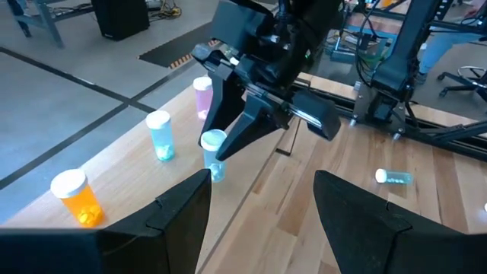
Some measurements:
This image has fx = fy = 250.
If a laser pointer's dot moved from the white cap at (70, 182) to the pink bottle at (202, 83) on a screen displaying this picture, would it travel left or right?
right

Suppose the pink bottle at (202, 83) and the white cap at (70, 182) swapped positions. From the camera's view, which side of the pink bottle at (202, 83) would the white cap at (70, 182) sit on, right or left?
right

